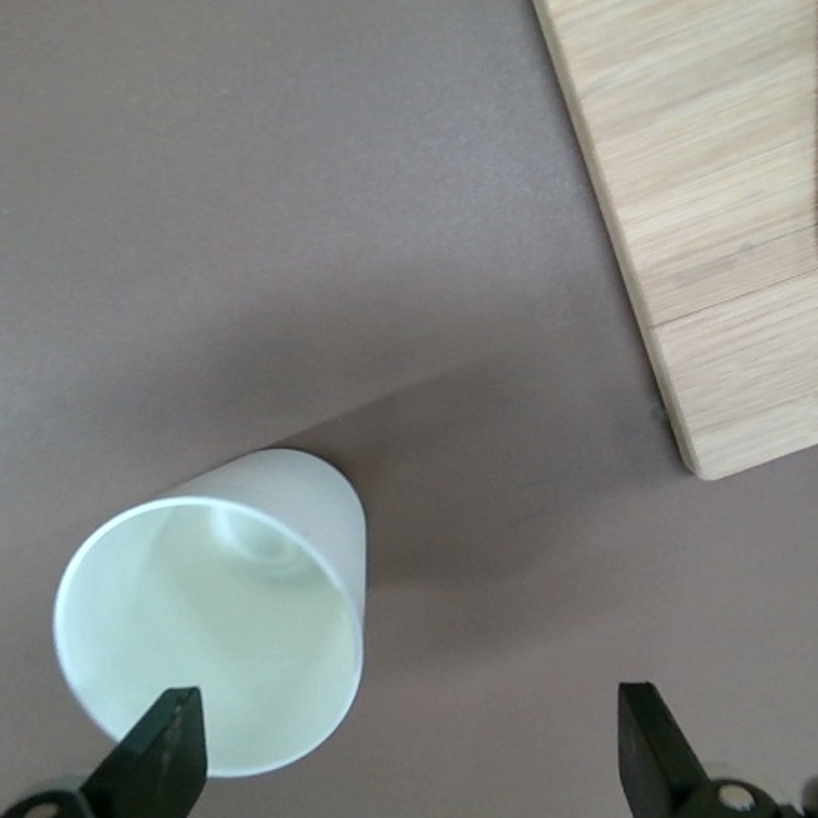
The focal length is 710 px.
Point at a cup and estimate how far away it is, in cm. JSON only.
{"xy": [220, 586], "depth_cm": 23.8}
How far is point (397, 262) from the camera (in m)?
0.228
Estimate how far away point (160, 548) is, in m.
0.215
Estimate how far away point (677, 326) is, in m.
0.218
